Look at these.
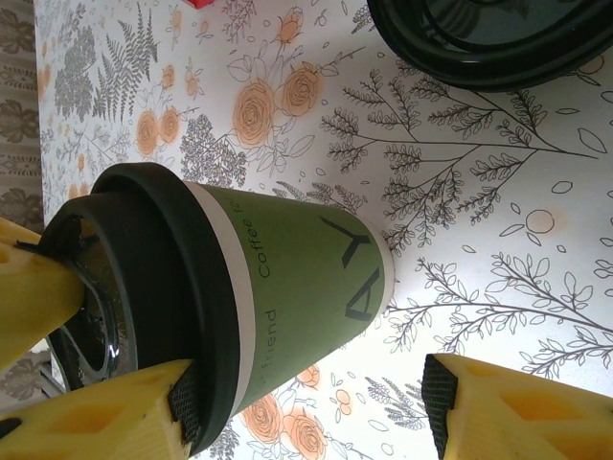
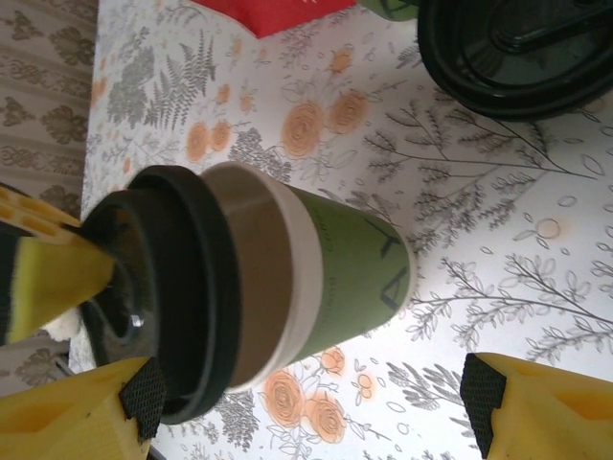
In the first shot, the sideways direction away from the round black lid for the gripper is left.
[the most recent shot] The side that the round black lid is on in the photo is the left.
